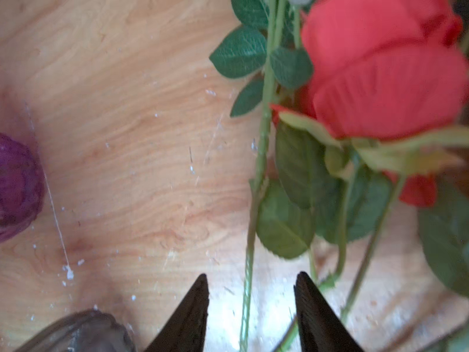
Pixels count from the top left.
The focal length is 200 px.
Operator: Suppose you stand behind the camera facing the same way. Which shoulder, left or right, is the red rose at <390, 87> farther from?
1. left
2. right
Robot: 1. left
Operator: The red rose at <390, 87> would linger in the frame longest under a pan in which direction, right or left?
1. left
2. right
Robot: 2. right
